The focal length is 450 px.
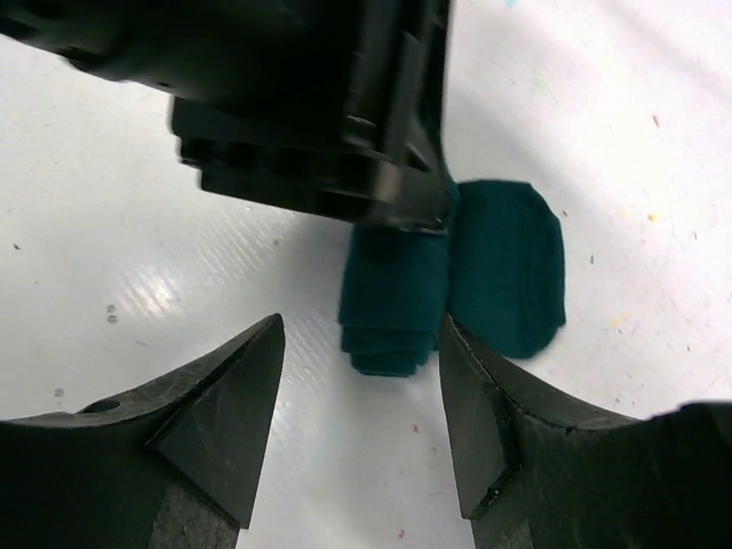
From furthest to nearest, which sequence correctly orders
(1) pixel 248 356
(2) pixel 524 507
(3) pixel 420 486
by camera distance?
1. (3) pixel 420 486
2. (1) pixel 248 356
3. (2) pixel 524 507

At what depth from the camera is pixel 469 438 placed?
98 millimetres

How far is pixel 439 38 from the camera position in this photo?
13.5cm

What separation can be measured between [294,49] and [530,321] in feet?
0.497

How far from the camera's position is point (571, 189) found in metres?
0.225

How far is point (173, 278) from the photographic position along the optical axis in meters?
0.214

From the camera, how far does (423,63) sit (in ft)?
0.384

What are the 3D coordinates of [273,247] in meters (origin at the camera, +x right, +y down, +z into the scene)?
(-0.049, -0.012, 0.218)

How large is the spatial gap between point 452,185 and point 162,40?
13.4 cm

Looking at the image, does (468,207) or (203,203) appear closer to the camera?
(468,207)

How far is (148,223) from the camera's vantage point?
0.726 feet

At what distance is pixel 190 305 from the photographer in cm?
21.1

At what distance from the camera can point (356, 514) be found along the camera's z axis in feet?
0.619

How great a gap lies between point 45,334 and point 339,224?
0.147 metres

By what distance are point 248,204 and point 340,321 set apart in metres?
0.084

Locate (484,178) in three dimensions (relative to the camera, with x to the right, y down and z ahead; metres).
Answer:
(0.055, -0.047, 0.226)

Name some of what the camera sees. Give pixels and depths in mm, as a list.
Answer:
- teal sock (395, 297): 177 mm

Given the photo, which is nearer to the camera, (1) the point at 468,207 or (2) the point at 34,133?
(1) the point at 468,207
